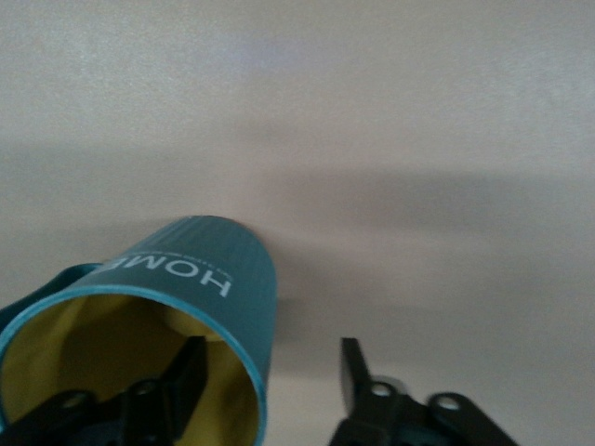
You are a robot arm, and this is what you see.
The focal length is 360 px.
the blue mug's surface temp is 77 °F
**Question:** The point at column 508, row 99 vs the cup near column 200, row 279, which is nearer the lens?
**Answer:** the cup near column 200, row 279

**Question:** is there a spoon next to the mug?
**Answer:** No, there's no spoon in view.

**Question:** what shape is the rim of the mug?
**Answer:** round

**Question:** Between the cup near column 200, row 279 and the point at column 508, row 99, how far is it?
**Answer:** 167 millimeters

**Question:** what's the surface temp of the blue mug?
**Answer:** 77 °F

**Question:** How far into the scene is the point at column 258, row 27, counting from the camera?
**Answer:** 168 millimeters

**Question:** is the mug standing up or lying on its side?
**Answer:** lying on its side

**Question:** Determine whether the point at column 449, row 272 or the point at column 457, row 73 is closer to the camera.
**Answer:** the point at column 457, row 73

